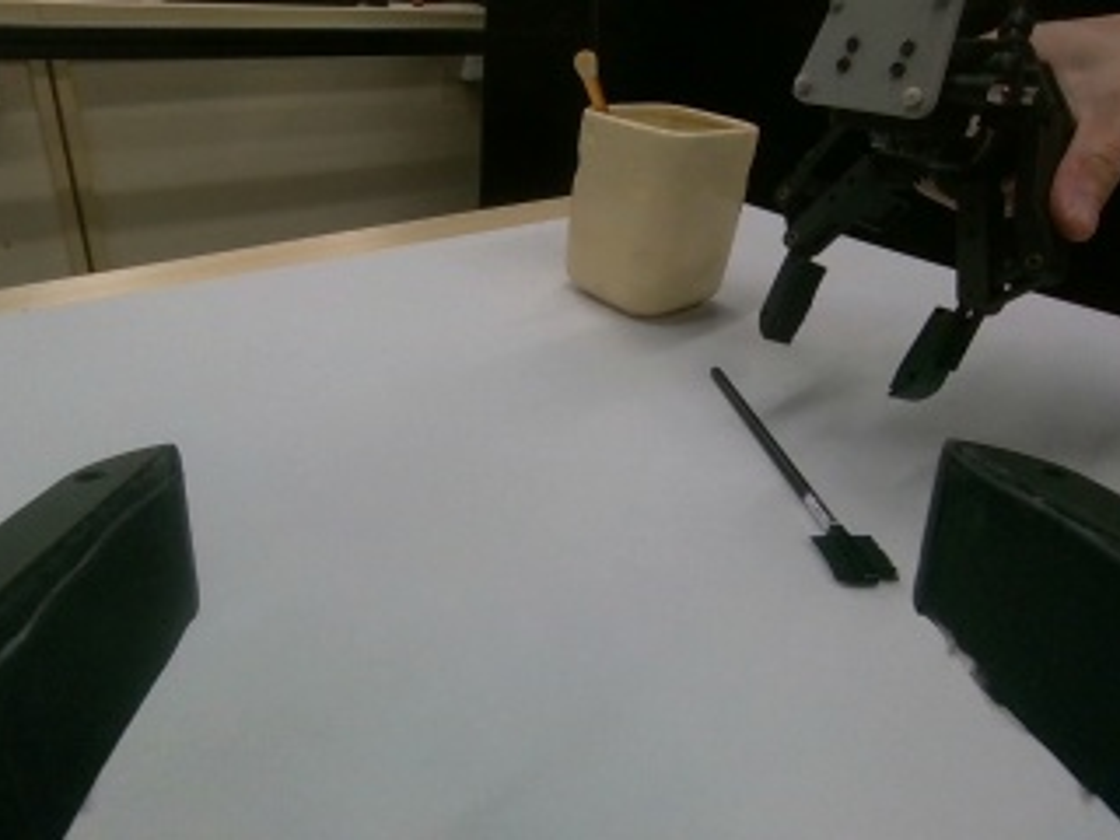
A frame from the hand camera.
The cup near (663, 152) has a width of 10 cm.
